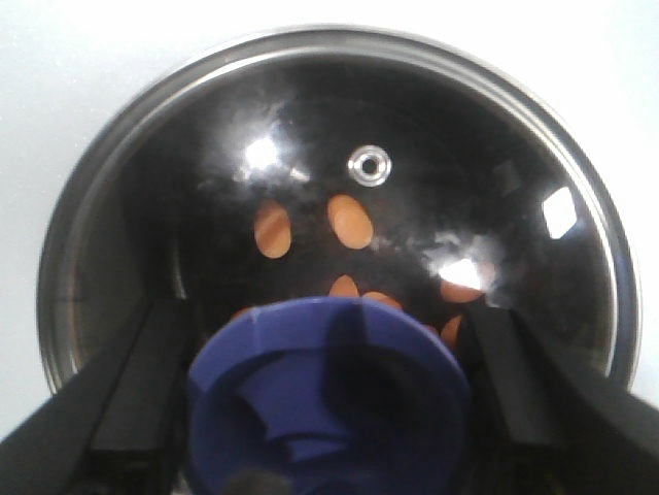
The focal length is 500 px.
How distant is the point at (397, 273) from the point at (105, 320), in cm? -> 12.7 cm
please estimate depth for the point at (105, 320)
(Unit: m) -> 0.167 m
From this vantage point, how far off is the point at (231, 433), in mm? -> 97 mm
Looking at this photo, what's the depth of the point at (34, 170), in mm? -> 236 mm
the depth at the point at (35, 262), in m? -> 0.243 m
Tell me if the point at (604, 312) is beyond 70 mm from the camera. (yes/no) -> Yes
